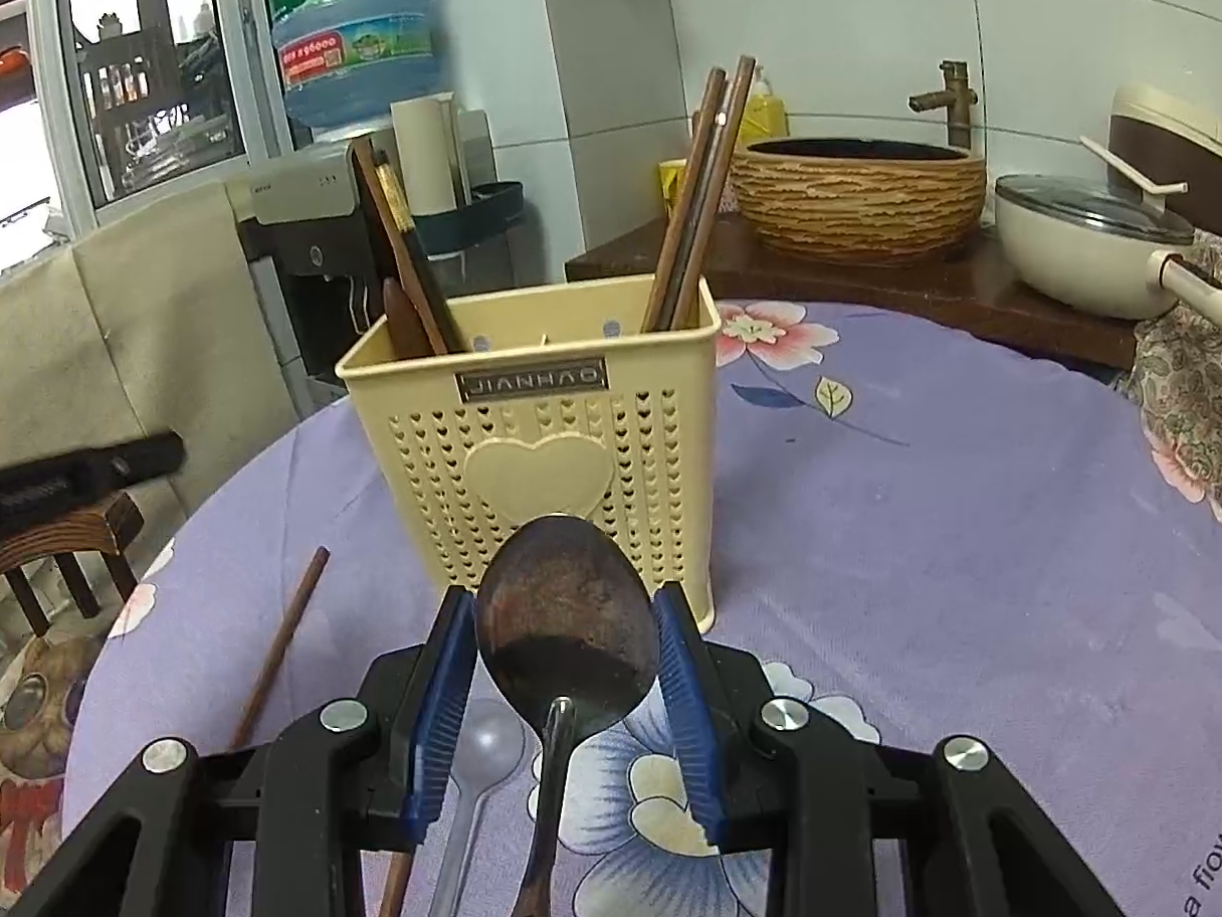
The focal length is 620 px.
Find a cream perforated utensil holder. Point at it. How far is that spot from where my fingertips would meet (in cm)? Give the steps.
Where the fingertips would meet: at (572, 613), depth ≈ 12.9 cm
Cream perforated utensil holder: at (582, 414), depth ≈ 22.0 cm
Ahead = object depth − fingertip depth = 22.0 − 12.9 = 9.1 cm
Right of the fingertips ≈ 0.4 cm
Down from the fingertips ≈ -4.6 cm
Distance = √(ahead² + right² + down²) = √(9.1² + 0.4² + (-4.6)²) = 10.2 cm
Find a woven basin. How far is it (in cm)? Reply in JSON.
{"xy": [817, 197], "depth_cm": 66.5}
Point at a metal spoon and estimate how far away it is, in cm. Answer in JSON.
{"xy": [566, 614], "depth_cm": 11.2}
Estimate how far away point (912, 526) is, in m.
0.309
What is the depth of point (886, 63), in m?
0.827
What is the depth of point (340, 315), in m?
1.028
